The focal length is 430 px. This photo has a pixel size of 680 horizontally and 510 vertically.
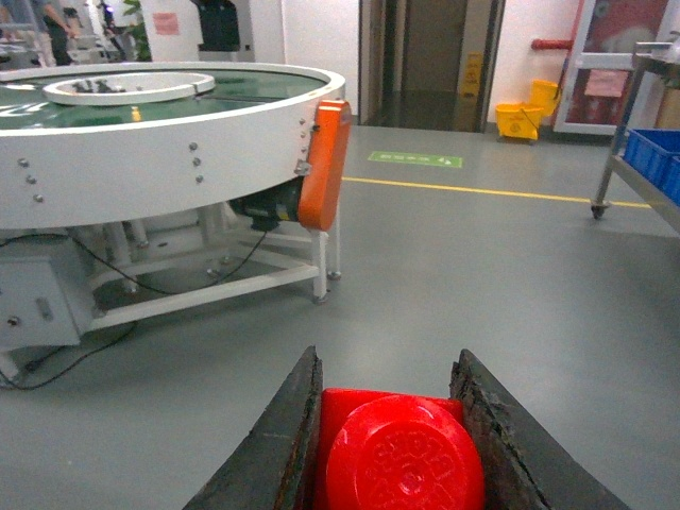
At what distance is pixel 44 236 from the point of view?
1.33 metres

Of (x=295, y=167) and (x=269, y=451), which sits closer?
(x=269, y=451)

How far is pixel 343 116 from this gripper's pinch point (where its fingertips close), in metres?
1.45

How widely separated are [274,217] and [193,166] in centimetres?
41.7

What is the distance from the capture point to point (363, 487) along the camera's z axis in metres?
0.07

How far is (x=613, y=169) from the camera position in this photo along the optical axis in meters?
2.35

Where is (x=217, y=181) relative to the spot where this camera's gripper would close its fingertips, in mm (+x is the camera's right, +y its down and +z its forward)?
(-381, -264, 1119)

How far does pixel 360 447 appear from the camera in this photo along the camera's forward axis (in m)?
0.07

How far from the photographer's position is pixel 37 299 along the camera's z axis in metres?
1.29

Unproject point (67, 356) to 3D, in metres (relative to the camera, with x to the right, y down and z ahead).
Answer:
(-1.038, 0.339, 1.574)

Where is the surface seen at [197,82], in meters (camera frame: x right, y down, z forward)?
(-0.606, -0.741, 1.713)

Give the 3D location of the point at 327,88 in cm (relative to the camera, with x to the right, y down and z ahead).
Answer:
(-7.1, -65.8, 157.9)

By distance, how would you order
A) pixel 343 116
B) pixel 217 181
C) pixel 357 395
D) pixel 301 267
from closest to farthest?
pixel 357 395 → pixel 217 181 → pixel 343 116 → pixel 301 267

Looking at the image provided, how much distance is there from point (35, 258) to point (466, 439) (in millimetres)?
1484

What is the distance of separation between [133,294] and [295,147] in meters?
1.02

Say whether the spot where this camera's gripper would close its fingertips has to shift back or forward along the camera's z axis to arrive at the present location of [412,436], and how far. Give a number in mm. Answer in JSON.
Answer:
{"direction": "back", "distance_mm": 31}

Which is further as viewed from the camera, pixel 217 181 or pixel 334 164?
pixel 334 164

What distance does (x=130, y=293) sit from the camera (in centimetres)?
184.4

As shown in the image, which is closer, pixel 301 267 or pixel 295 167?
pixel 295 167

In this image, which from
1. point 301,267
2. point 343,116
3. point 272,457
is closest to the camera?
point 272,457

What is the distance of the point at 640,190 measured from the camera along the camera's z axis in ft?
6.68

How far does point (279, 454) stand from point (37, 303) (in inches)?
60.88

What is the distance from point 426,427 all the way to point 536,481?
0.058 ft

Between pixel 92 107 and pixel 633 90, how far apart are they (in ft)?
8.37

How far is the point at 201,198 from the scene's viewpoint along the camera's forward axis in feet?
3.99

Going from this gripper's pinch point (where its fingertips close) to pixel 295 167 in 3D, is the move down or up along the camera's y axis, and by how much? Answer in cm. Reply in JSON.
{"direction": "up", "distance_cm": 35.0}

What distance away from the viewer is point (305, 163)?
4.725 ft
